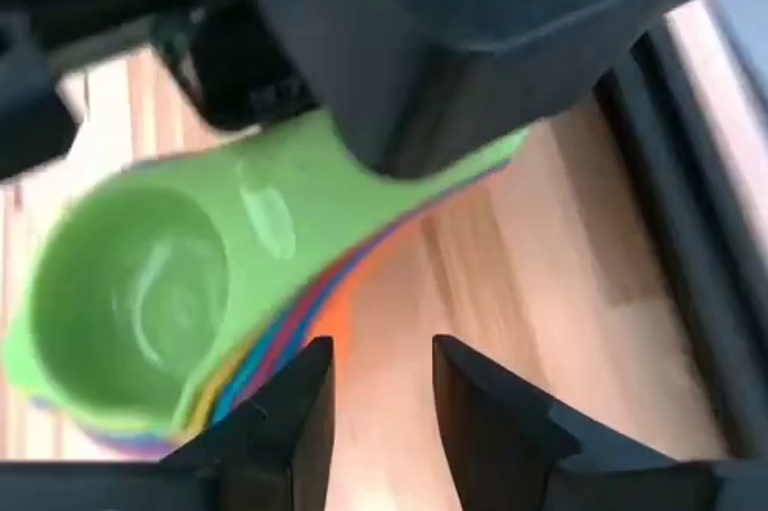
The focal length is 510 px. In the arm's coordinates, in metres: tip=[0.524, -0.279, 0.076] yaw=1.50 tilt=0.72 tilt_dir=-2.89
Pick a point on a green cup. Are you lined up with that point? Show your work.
Green cup: pixel (187, 247)
Spot straight below the gripper: (423, 380)
Gap right in the picture ≈ -0.052 m
Gap up in the picture ≈ 0.030 m
Picture right, in the arm's axes = (cos(yaw), sin(yaw)) = (cos(1.50), sin(1.50)) = (0.071, 0.997)
Picture up, in the arm's axes = (-sin(yaw), cos(yaw)) = (-0.997, 0.071)
Move = gap right × picture right + gap up × picture up = -0.052 × (0.071, 0.997) + 0.030 × (-0.997, 0.071) = (-0.034, -0.050) m
New position = tip + move = (0.524, -0.279) + (-0.034, -0.050) = (0.490, -0.329) m
Distance to move = √((-0.034)² + (-0.050)²) = 0.060 m
Lined up (within 0.02 m)? 0.060 ≥ 0.02, so no
